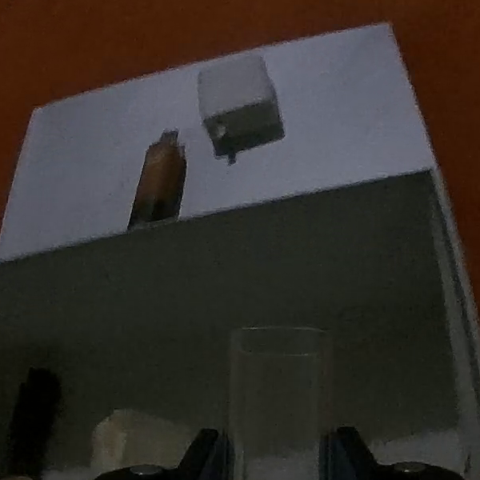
camera to the object near x=322, y=114 distance pls
Tell me briefly. Answer: Roughly 445 mm from the viewpoint.
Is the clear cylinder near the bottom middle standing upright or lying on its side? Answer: It is standing upright.
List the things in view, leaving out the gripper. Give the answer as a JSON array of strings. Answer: ["open white box", "white cube-shaped adapter", "small brown bottle", "clear cylinder", "dark upright object", "pale object"]
Before I do anything, I need to know how wide the white cube-shaped adapter near x=239, y=102 is. Tell me briefly. Answer: 59 mm
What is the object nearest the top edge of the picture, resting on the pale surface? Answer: A white cube-shaped adapter
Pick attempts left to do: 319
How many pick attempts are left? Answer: 319 pick attempts
